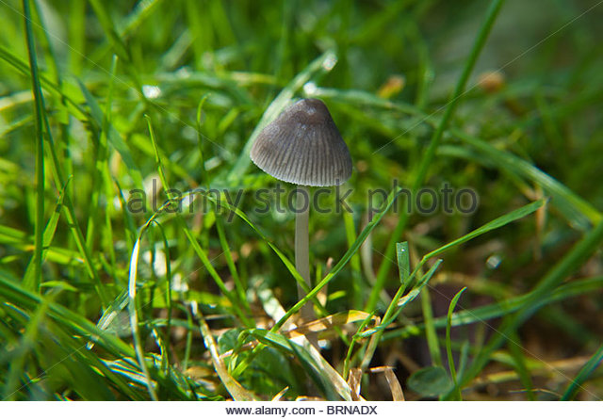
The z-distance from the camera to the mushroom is 13 cm.
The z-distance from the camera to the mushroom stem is 13 cm.
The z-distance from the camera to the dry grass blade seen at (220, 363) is 12 cm.
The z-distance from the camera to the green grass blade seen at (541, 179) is 15 cm.
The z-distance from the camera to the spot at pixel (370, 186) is 18 cm.
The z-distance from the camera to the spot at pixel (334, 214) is 17 cm.
